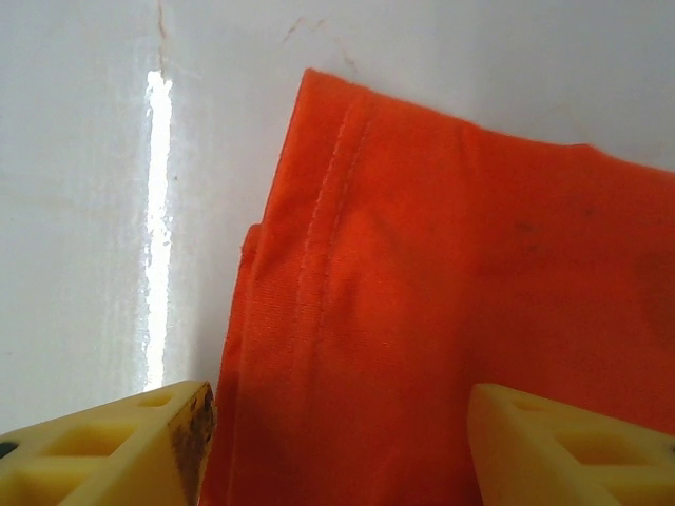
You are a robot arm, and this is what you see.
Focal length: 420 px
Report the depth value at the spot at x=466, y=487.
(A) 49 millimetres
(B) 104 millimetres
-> (B)
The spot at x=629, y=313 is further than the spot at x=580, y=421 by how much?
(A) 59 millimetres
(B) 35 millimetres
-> (B)
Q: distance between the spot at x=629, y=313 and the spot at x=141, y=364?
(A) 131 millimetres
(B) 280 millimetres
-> (A)
